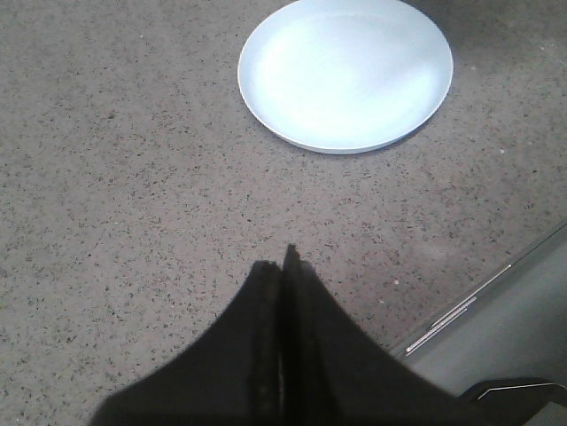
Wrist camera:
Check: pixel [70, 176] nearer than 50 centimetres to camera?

yes

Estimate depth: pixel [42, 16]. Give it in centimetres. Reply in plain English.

Relative to the camera, pixel [42, 16] sits at a depth of 48.1 centimetres.

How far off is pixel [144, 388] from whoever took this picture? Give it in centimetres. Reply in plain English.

From the viewpoint of this photo, pixel [144, 388] is 6.3 centimetres away.

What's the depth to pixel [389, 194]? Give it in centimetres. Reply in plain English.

In this image, the depth of pixel [389, 194] is roughly 32.8 centimetres.

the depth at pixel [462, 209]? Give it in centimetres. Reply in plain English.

Looking through the camera, pixel [462, 209] is about 31.6 centimetres away.

